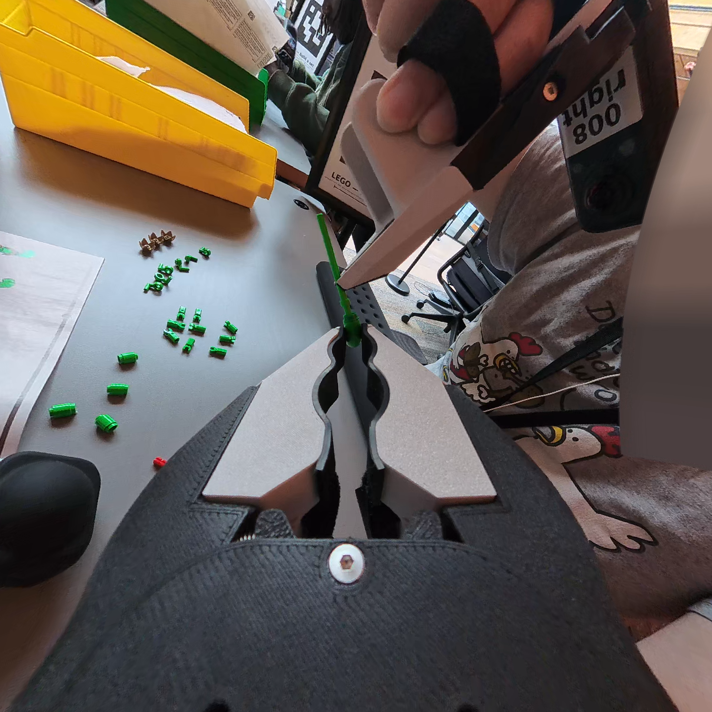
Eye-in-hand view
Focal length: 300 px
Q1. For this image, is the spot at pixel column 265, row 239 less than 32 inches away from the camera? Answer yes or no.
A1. yes

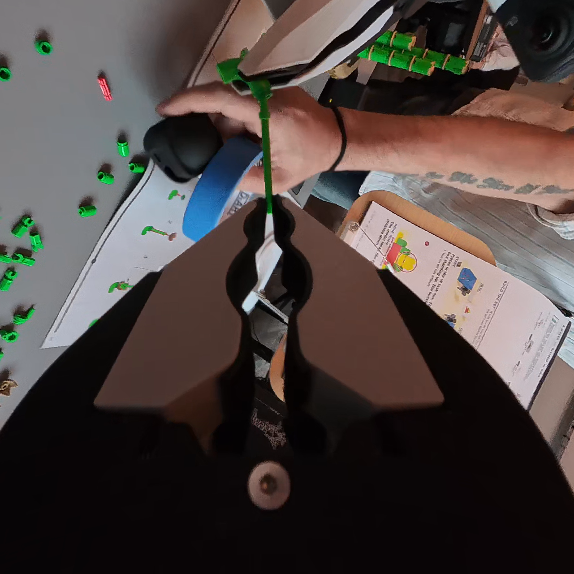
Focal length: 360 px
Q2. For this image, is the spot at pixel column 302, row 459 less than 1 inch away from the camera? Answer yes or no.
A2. no

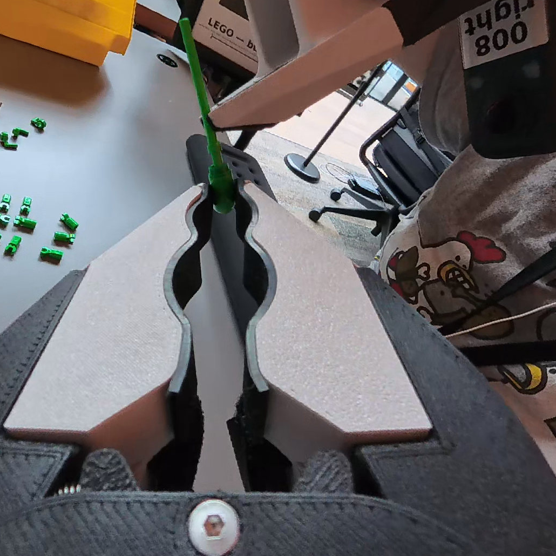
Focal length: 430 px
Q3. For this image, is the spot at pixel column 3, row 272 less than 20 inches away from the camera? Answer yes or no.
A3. yes

